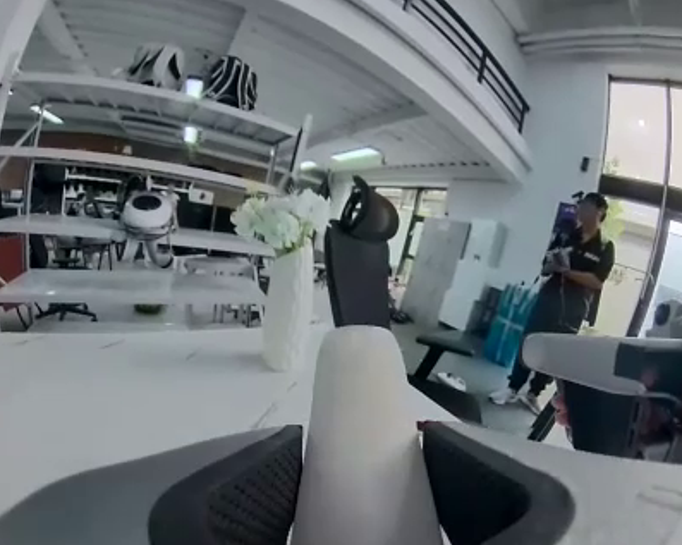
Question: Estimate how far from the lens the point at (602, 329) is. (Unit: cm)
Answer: Depth: 214.2 cm.

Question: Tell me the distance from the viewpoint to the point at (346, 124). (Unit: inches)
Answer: The point at (346, 124) sits about 141.3 in away.

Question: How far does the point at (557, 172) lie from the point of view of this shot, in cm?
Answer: Roughly 276.1 cm.

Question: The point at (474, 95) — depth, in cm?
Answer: 211.3 cm from the camera.

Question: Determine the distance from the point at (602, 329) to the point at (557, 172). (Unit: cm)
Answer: Around 213.5 cm, point to point.

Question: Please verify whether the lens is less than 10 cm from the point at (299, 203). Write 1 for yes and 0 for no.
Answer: 0

